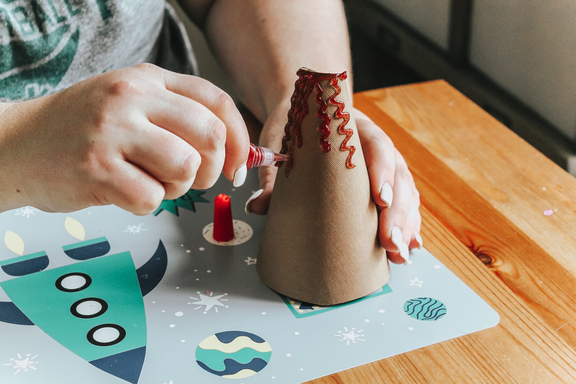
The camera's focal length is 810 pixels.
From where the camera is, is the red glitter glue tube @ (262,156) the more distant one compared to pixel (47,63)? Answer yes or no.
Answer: no
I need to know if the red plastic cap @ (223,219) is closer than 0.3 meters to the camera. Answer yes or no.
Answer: no
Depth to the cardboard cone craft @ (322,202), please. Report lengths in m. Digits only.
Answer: 0.475
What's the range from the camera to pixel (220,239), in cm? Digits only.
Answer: 54.3
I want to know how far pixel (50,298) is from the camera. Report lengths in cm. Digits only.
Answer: 49.1
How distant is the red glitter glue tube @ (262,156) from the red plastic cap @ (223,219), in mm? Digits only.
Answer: 75
